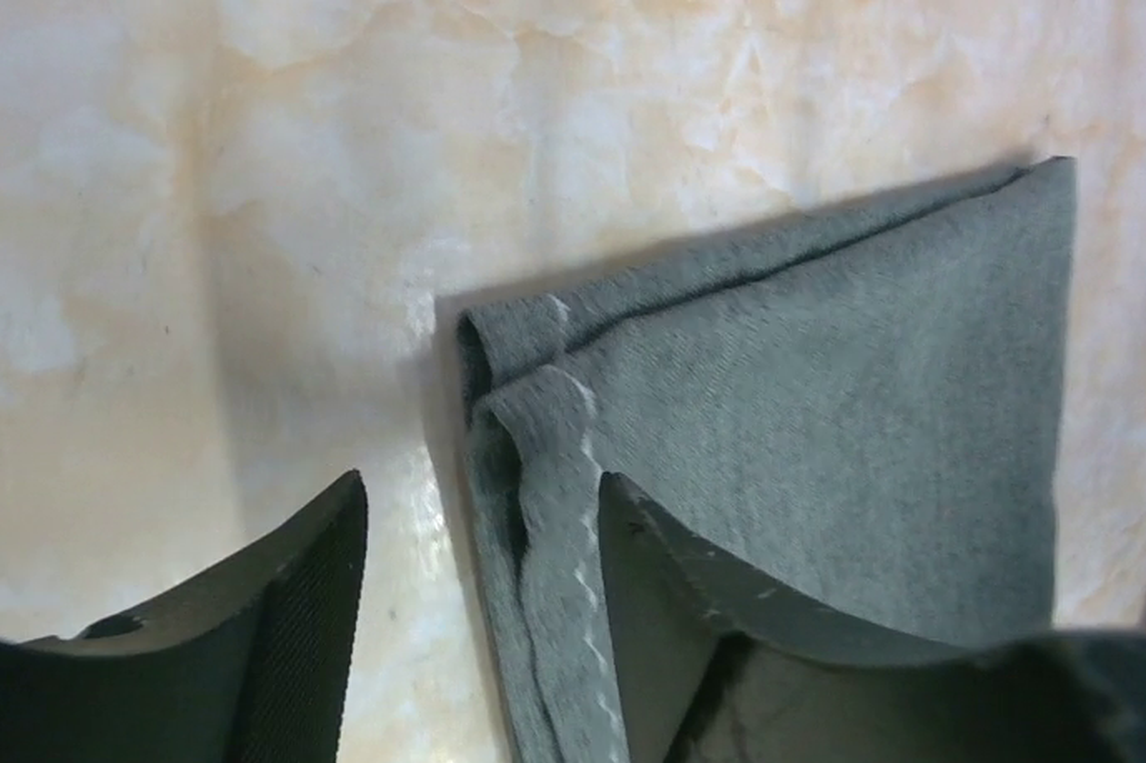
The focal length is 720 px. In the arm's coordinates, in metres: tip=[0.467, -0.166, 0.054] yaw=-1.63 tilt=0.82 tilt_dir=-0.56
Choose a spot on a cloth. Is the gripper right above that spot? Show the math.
Cloth: at (802, 374)
Spot straight below the gripper: (426, 458)
Offset right in the image ≈ 0.125 m
Offset up in the image ≈ 0.013 m
Image right, in the arm's axes = (cos(yaw), sin(yaw)) = (cos(-1.63), sin(-1.63)) = (-0.059, -0.998)
Image up, in the arm's axes = (-sin(yaw), cos(yaw)) = (0.998, -0.059)
Move = offset right × image right + offset up × image up = 0.125 × (-0.059, -0.998) + 0.013 × (0.998, -0.059) = (0.006, -0.126) m
Target = tip + move = (0.467, -0.166) + (0.006, -0.126) = (0.473, -0.292) m
Distance to move = √(0.006² + (-0.126)²) = 0.126 m
Lined up (within 0.02 m)? 0.126 ≥ 0.02, so no
